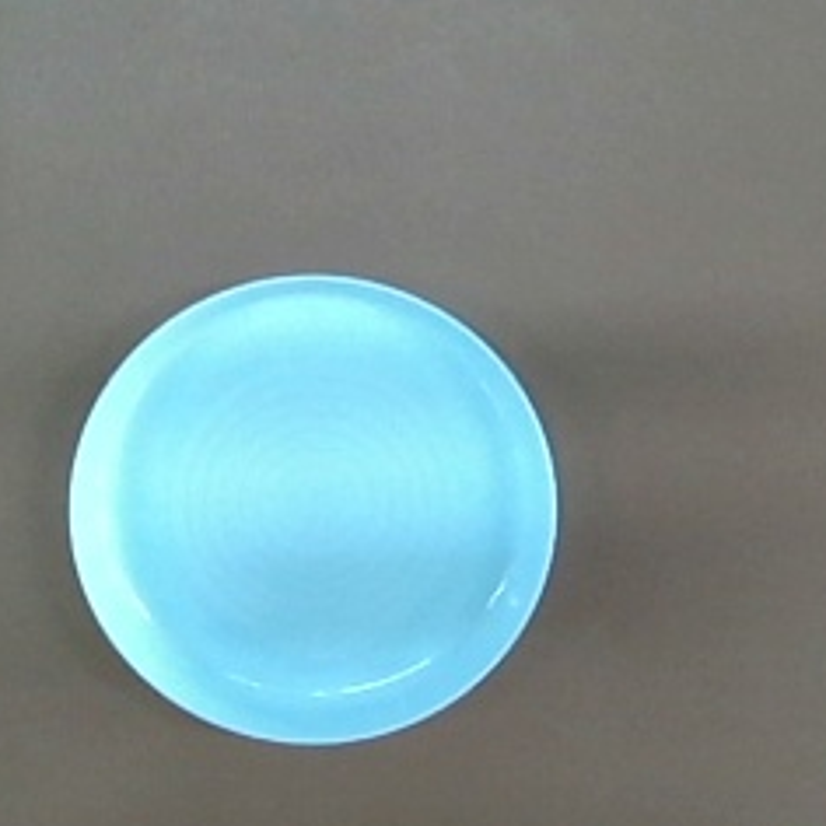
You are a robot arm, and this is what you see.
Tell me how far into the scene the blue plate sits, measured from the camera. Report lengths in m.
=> 0.531
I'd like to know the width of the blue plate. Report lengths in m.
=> 0.185
